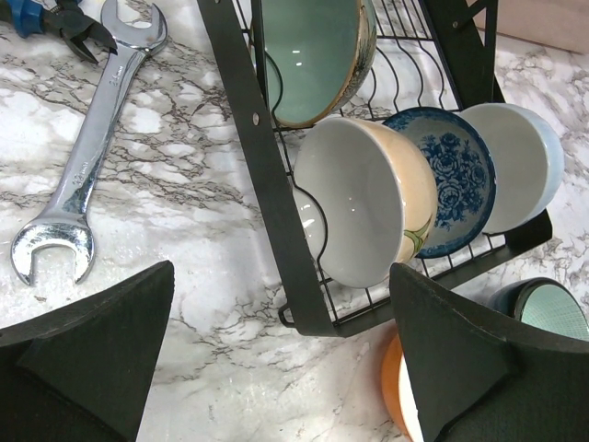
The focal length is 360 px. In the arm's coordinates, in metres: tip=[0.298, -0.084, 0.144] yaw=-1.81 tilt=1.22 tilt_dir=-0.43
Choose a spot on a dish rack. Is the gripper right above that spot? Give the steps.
Dish rack: at (271, 184)
Where the gripper would land: (208, 299)
Gap right in the picture ≈ 0.025 m
Gap up in the picture ≈ 0.073 m
Picture right, in the arm's axes = (cos(yaw), sin(yaw)) = (cos(-1.81), sin(-1.81)) = (-0.237, -0.972)
Picture up, in the arm's axes = (-sin(yaw), cos(yaw)) = (0.972, -0.237)
Move = gap right * picture right + gap up * picture up = 0.025 * (-0.237, -0.972) + 0.073 * (0.972, -0.237) = (0.065, -0.042) m
Target = tip + move = (0.298, -0.084) + (0.065, -0.042) = (0.363, -0.126) m
Distance to move = sqrt(0.065^2 + (-0.042)^2) = 0.077 m
Lined up (within 0.02 m)? 0.077 >= 0.02, so no
